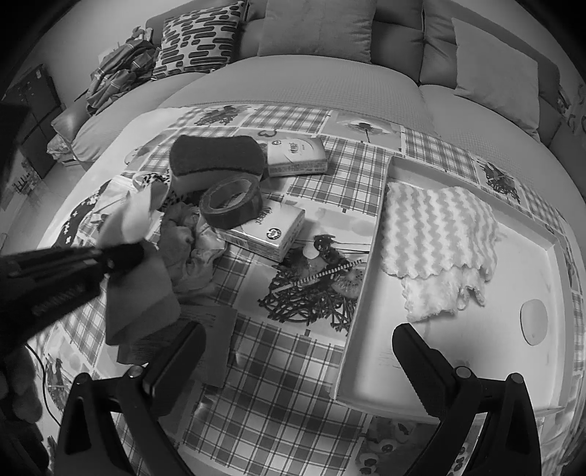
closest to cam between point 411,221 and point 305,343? point 305,343
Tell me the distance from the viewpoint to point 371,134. approximately 10.8 in
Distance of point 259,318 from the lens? approximately 6.6 in
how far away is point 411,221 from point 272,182 approximately 5.8 in
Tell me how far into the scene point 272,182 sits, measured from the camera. approximately 9.2 in
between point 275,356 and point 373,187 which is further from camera point 373,187
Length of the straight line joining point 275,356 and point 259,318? approximately 1.3 in
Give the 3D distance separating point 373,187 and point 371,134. approximately 4.5 in
